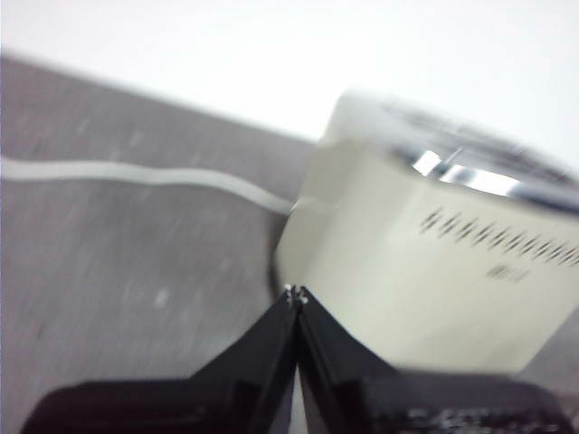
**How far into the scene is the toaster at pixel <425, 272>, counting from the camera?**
274 millimeters

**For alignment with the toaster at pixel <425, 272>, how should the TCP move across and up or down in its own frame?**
Right: 86 millimeters, down: 59 millimeters

